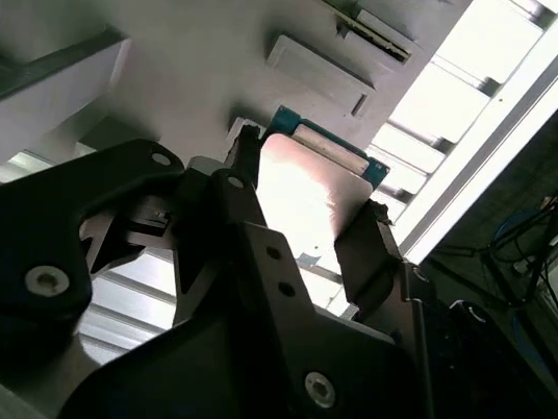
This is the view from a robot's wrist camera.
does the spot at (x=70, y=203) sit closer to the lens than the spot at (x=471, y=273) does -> yes
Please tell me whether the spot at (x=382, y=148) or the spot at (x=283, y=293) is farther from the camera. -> the spot at (x=382, y=148)
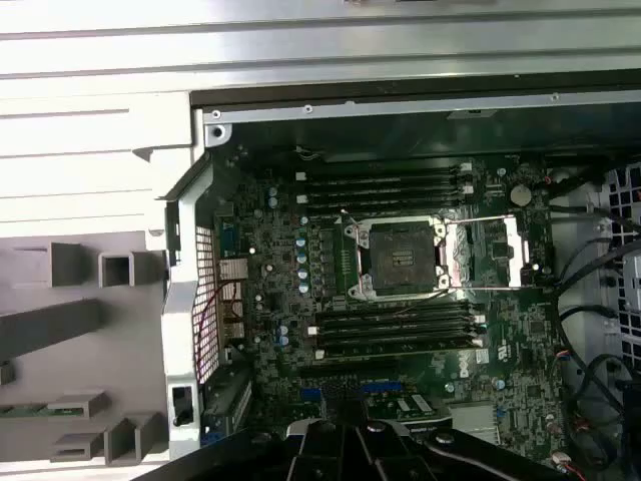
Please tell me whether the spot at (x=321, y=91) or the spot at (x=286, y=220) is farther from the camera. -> the spot at (x=286, y=220)
